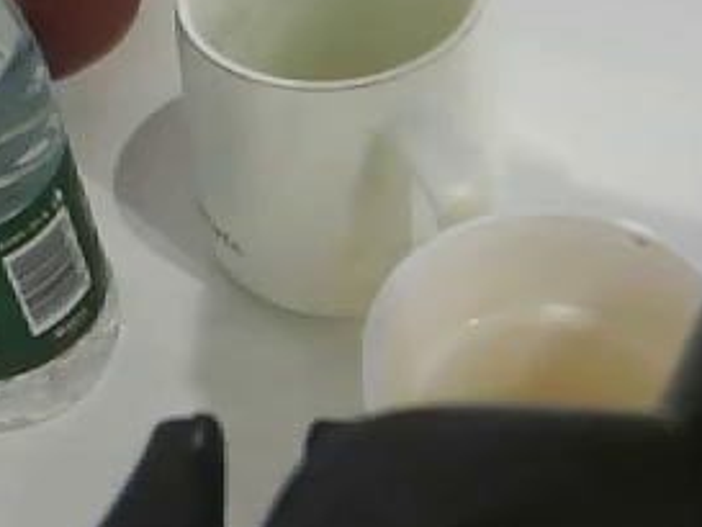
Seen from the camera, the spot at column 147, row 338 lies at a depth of 35.8 cm.
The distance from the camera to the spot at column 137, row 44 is 44.4 cm.
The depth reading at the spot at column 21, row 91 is 27.5 cm.
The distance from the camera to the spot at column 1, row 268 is 29.4 cm.
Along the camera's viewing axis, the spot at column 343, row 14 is 37.0 cm out.
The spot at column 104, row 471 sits 33.0 cm from the camera.
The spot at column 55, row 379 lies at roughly 33.2 cm from the camera.
